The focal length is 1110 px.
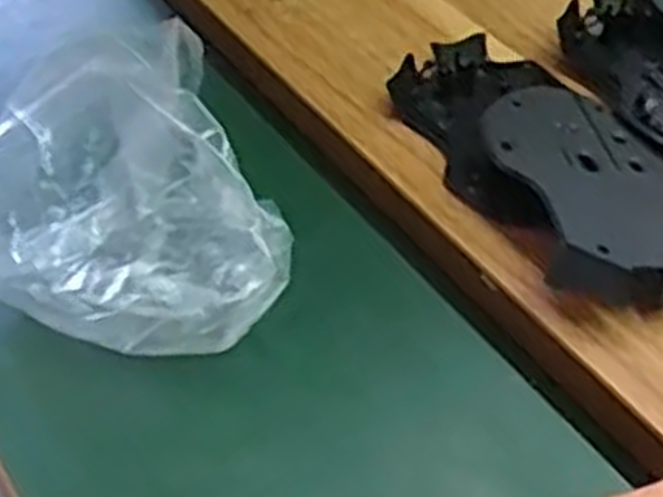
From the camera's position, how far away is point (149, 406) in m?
0.421

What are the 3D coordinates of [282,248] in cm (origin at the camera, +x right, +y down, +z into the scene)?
(-1.9, 0.0, 44.6)

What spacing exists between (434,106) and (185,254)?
12.7 cm

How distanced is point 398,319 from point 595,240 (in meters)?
0.087

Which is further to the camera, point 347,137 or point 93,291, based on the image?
point 347,137

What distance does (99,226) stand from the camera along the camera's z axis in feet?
1.488

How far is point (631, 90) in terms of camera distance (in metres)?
0.459

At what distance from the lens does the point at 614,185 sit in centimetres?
41.0

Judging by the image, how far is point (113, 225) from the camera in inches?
17.92

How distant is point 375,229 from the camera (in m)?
0.441

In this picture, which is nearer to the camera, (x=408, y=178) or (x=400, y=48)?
(x=408, y=178)

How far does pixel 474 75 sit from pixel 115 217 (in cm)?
16.5

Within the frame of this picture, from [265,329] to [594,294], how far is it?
132mm

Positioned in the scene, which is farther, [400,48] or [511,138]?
[400,48]

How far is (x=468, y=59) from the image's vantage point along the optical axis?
0.485m

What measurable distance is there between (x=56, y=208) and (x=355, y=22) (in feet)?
0.576

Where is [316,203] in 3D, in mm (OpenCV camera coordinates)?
(-6, -19, 463)

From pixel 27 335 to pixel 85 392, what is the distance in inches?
1.41

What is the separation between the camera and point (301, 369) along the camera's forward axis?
423 millimetres

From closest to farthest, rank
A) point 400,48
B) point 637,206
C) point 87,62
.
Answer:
1. point 637,206
2. point 87,62
3. point 400,48

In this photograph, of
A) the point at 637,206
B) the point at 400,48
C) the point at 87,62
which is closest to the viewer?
the point at 637,206

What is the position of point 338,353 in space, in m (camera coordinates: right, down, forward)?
(0.003, 0.040, 0.424)

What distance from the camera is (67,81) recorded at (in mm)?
453
